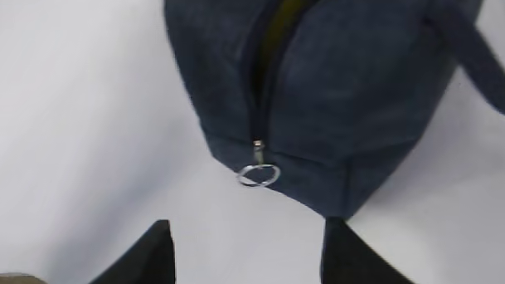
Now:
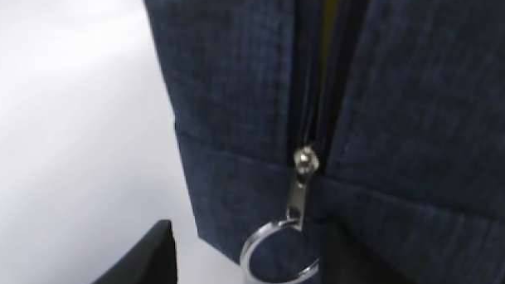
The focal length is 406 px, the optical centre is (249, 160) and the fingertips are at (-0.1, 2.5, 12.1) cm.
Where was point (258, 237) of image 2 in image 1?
[246, 167]
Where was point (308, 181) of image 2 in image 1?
[261, 151]
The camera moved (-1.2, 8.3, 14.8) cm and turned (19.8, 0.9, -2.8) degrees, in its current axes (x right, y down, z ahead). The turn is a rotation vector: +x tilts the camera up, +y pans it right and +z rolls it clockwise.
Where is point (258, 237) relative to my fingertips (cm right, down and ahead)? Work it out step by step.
Match in image 1: (246, 167)
Lens distortion: small
With the camera's turn undone = (246, 167) rotated by (-19.8, -0.9, 2.8) degrees = (235, 314)
Shift in y = 314 - 237 = 77 px
Pixels from centre = 314 - 160 = 154 px
Depth = (focal length * move down - pixels from centre * move ahead) / shift = (406 * 8.3 - 154 * 14.8) / 77 = (3369.8 - 2279.2) / 77 = 1090.6 / 77 = 14.2 cm
Right of the camera = (x - centre x) * depth / focal length = (258 - 249) * 14.2 / 406 = 0.3 cm
Down from the camera = (y - centre y) * depth / focal length = (237 - 160) * 14.2 / 406 = 2.7 cm
From the fingertips = (right, down, depth) - fingertips = (0.3, 2.7, 14.2) - (-0.1, 2.5, 12.1) = (0.4, 0.2, 2.1) cm
Between the fingers? no
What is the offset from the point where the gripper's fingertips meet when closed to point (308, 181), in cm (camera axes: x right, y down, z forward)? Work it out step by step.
Match in image 1: (261, 151)
Lens distortion: small
With the camera's turn undone = (261, 151) rotated by (-19.8, -0.9, 2.8) degrees = (252, 296)
Shift in y = 296 - 181 = 115 px
Pixels from centre = 296 - 160 = 136 px
Depth = (focal length * move down - pixels from centre * move ahead) / shift = (406 * 8.3 - 136 * 14.8) / 115 = (3369.8 - 2012.8) / 115 = 1357 / 115 = 11.8 cm
Right of the camera = (x - centre x) * depth / focal length = (308 - 249) * 11.8 / 406 = 1.7 cm
Down from the camera = (y - centre y) * depth / focal length = (181 - 160) * 11.8 / 406 = 0.6 cm
From the fingertips = (right, down, depth) - fingertips = (1.7, 0.6, 11.8) - (-0.1, 2.5, 12.1) = (1.8, -1.9, -0.3) cm
Between the fingers? no
